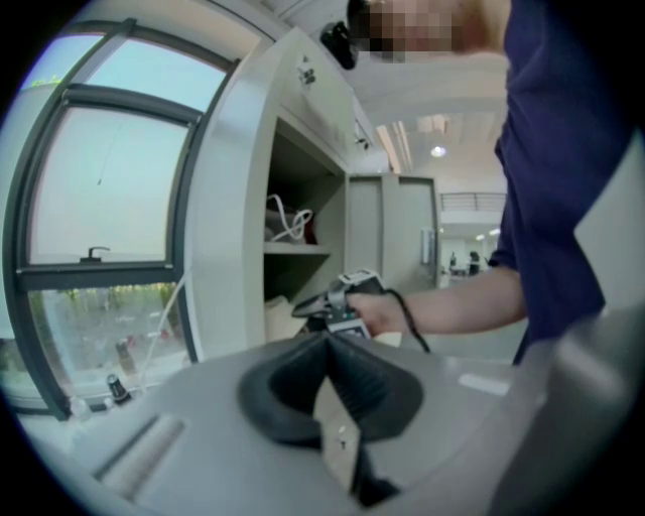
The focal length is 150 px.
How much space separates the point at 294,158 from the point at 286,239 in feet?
0.64

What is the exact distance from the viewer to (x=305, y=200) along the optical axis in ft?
1.60

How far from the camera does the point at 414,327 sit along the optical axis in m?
0.18

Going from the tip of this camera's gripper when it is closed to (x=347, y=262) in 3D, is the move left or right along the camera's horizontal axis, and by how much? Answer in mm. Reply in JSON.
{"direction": "right", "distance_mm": 54}

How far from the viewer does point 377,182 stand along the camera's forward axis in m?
0.38

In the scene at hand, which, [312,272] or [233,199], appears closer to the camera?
[233,199]

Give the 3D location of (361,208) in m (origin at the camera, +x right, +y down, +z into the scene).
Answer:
(0.102, -0.135, 0.393)

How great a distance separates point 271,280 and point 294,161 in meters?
0.45

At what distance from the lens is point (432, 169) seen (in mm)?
4651

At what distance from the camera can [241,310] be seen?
0.17 metres

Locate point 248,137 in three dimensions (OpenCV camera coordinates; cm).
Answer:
(-10.9, -17.5, 17.3)

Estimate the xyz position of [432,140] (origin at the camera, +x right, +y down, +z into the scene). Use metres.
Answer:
(3.724, -4.009, 3.735)

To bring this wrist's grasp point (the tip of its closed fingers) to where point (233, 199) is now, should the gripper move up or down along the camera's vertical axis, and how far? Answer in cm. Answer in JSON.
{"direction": "up", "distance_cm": 13.3}

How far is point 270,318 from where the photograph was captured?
1.103 ft

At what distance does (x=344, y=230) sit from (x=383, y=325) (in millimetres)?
273

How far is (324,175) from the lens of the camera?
0.44 metres

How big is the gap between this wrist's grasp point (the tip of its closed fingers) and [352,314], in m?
0.13

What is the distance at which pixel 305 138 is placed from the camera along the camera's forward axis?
0.826 ft

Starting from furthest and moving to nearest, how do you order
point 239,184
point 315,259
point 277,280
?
point 277,280 → point 315,259 → point 239,184

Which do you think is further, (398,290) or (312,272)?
(312,272)

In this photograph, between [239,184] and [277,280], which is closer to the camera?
[239,184]

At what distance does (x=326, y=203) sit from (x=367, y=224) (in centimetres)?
14.7

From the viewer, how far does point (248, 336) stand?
0.574 ft

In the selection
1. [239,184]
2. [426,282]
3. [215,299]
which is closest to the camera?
[239,184]

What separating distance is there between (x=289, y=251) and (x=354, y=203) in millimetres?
224

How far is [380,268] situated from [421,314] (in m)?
0.20

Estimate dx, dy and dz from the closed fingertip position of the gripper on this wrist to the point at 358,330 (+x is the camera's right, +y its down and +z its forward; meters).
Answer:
(0.040, 0.046, 0.084)
